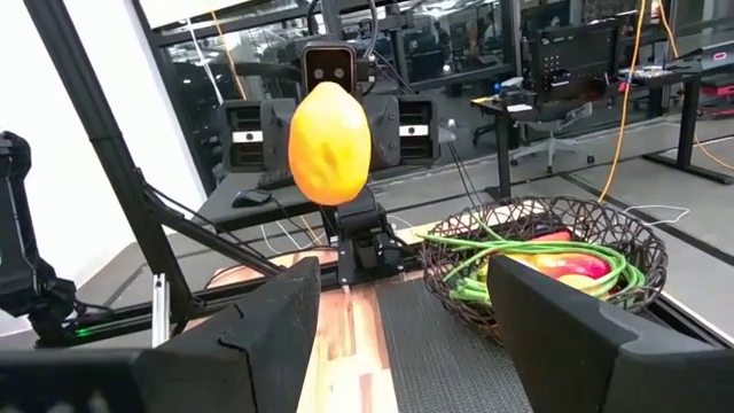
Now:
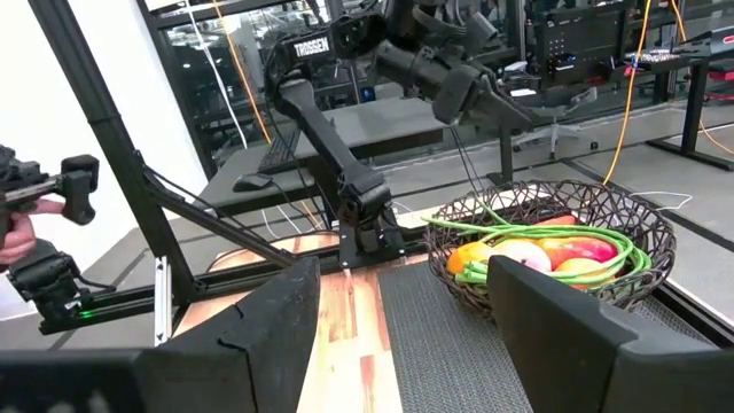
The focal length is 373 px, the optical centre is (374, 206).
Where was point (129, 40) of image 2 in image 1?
[130, 57]
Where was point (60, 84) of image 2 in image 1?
[61, 100]
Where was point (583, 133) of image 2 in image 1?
[579, 147]
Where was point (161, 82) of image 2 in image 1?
[161, 97]
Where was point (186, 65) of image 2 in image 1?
[186, 81]
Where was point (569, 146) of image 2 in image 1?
[566, 160]
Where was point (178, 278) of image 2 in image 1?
[176, 295]
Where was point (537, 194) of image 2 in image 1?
[532, 210]
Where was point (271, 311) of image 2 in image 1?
on the gripper
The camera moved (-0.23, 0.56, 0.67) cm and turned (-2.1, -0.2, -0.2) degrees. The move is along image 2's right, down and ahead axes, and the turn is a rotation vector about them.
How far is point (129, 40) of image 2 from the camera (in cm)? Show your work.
Match in image 1: (130, 57)
Lens distortion: small
With the camera's turn undone = (130, 57) rotated by (2.1, 0.2, 0.2) degrees = (129, 40)
Shift in x = 129 - 129 = 0 px, too small to triangulate
Depth by eye ≈ 305.4 cm
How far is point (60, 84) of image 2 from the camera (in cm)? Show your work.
Match in image 1: (61, 100)
Lens distortion: small
With the camera's turn undone = (61, 100) rotated by (2.1, 0.2, 0.2) degrees = (60, 84)
Shift in x = 60 - 60 = 0 px, too small to triangulate
Depth by eye ≈ 262.4 cm
